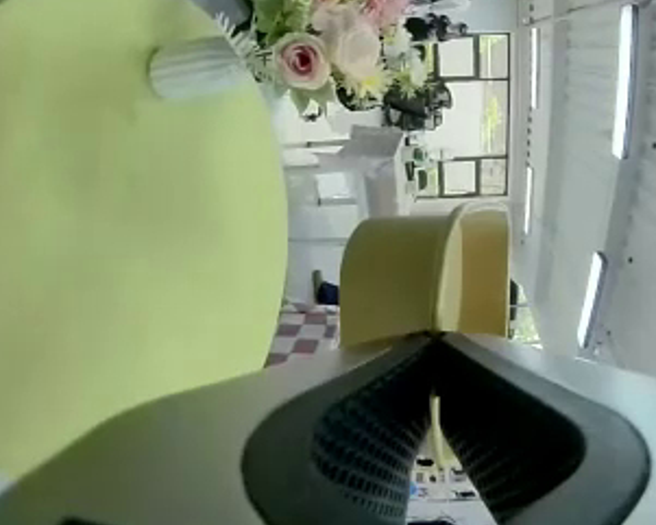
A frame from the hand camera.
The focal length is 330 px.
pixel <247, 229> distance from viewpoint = 0.610m
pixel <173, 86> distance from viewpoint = 0.357m
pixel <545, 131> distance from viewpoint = 3.873m
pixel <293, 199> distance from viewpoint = 2.553m
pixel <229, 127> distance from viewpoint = 0.525m
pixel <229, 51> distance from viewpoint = 0.317m
